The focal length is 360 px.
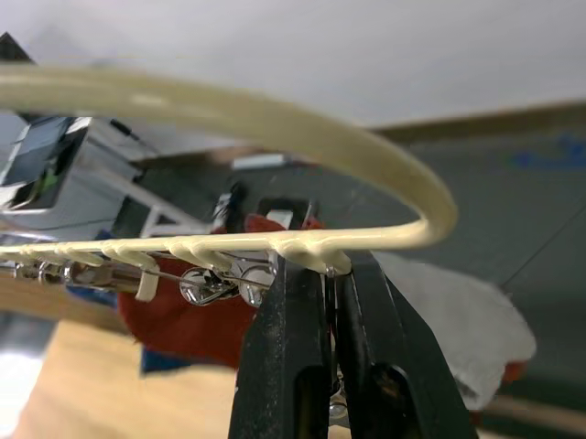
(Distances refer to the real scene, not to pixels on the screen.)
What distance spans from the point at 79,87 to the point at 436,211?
0.068 m

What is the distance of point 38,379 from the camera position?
22.44 inches

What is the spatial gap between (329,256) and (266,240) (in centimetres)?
1.5

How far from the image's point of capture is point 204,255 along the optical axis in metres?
0.092

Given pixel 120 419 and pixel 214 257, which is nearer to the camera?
pixel 214 257

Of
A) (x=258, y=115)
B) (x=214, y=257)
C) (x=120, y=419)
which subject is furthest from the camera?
(x=120, y=419)

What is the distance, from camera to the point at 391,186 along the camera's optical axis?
0.218ft

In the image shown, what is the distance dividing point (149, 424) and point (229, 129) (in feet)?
1.504

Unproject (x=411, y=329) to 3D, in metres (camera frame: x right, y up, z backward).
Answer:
(0.022, -0.020, -0.066)

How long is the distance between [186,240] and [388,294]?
0.051 meters

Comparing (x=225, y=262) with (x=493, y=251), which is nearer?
(x=225, y=262)

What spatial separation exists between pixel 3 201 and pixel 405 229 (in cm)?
144.2

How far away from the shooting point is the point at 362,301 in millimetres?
70

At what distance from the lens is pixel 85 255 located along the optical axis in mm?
108

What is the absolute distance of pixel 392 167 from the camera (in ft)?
0.213

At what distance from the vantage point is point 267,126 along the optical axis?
0.193 feet

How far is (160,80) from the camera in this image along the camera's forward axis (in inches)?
2.37

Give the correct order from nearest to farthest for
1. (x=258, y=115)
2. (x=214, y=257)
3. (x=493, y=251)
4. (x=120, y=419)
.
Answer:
(x=258, y=115) → (x=214, y=257) → (x=120, y=419) → (x=493, y=251)

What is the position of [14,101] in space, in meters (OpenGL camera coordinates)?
(-0.049, 0.021, -0.062)

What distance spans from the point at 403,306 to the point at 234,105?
4.8cm

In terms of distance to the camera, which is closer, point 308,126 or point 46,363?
point 308,126

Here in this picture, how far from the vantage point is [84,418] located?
474mm

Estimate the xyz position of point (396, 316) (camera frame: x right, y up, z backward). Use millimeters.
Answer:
(19, -18, -67)
